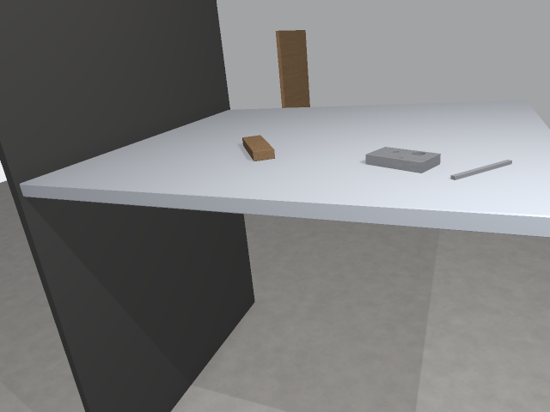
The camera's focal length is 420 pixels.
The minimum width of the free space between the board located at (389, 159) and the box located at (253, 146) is 19.8 cm.
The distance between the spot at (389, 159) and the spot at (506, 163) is 18.9 cm.
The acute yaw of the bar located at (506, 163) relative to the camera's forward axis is 66°.
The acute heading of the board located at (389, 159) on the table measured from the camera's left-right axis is 47°.
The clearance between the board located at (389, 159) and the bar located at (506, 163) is 5.2 cm.
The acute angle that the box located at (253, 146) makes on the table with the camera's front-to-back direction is 10°.
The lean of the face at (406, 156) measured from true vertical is 88°.
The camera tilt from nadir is 69°.
